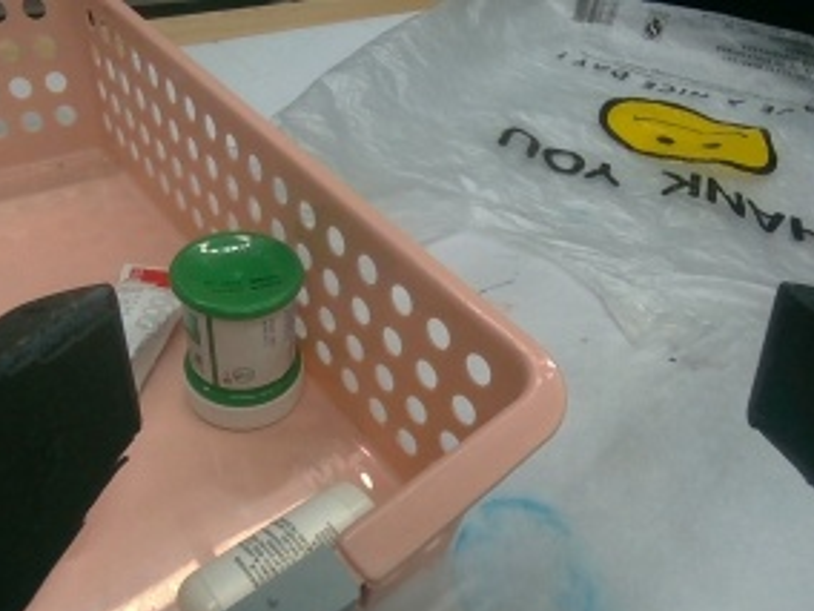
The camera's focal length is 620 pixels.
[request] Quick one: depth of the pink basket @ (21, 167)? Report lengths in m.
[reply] 0.291
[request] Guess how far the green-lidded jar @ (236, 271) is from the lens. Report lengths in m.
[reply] 0.187
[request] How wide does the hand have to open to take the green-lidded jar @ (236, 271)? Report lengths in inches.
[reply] 1.2
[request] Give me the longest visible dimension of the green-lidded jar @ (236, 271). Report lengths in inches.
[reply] 2.5
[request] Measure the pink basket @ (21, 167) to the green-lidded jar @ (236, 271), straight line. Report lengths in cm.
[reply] 17.8
